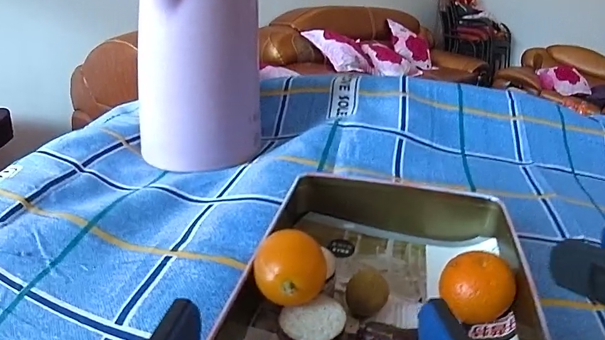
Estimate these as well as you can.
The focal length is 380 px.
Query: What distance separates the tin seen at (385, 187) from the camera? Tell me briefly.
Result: About 10.5 in from the camera.
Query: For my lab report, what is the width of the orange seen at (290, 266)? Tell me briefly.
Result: 1.4 in wide.
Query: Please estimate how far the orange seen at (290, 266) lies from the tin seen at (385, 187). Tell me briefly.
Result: About 4.8 in, straight-line.
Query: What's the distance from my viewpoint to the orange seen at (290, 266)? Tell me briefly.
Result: 6.7 in or so.
